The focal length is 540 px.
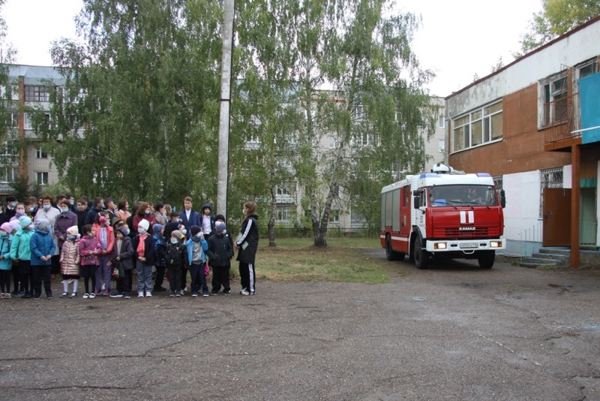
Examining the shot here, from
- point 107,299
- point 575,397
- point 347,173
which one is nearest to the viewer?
point 575,397

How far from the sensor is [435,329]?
7.30 meters

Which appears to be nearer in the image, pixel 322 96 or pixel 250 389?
pixel 250 389

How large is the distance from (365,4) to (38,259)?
2208 cm

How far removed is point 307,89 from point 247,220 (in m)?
18.1

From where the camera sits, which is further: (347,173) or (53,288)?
(347,173)

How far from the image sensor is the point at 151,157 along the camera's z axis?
25.1 meters

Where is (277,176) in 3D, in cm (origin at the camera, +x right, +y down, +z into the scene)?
(-117, -121, 2762)

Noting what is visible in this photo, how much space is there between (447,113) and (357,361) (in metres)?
23.6

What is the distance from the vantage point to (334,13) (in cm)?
2780

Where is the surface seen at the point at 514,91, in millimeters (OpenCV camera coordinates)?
(8417, -4260, 21219)

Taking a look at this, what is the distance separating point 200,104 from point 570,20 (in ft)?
87.3

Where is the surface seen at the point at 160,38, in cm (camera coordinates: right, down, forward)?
(-714, -825, 2756)

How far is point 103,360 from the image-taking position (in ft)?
18.6

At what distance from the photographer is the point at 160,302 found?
9555 millimetres

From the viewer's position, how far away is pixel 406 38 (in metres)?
28.1

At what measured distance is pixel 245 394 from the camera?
461cm

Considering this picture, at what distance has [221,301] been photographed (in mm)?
9664

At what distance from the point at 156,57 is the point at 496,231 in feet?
63.5

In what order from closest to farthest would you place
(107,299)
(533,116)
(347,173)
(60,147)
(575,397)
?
(575,397) → (107,299) → (533,116) → (60,147) → (347,173)

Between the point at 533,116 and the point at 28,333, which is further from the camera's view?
the point at 533,116

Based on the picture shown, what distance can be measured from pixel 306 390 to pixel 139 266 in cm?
623

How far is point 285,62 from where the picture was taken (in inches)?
1062
